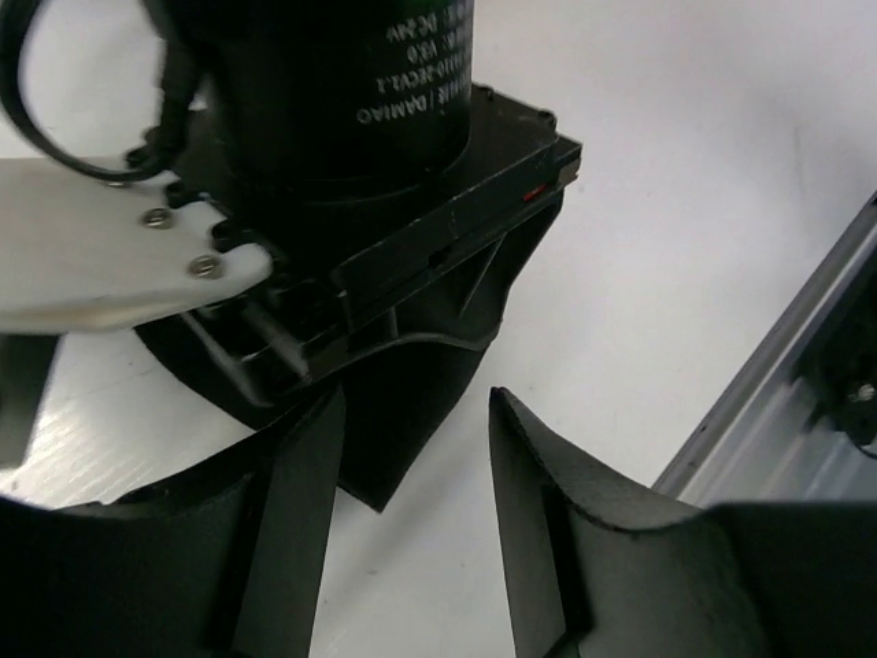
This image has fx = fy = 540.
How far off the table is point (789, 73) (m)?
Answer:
0.000 metres.
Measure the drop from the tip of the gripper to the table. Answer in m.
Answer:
0.071 metres.
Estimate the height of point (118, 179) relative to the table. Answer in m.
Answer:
0.093 metres.
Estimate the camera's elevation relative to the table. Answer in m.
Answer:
0.212 metres.
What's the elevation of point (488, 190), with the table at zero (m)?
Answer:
0.115 metres.
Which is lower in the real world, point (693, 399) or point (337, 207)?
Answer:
Point (693, 399).
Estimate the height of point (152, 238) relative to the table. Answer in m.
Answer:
0.105 metres.
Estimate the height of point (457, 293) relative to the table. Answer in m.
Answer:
0.064 metres.
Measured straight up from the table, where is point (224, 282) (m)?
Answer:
0.112 metres.
